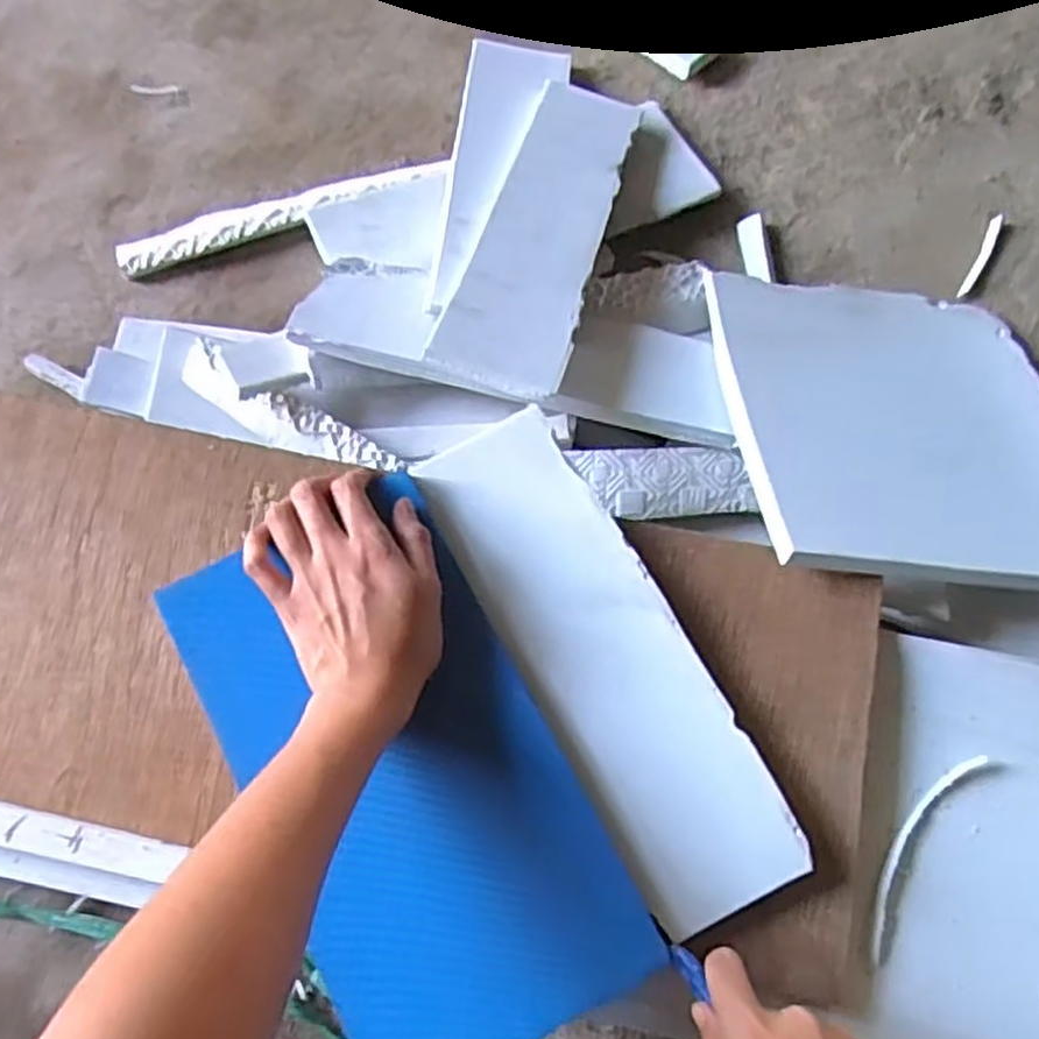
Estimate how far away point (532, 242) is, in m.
0.554
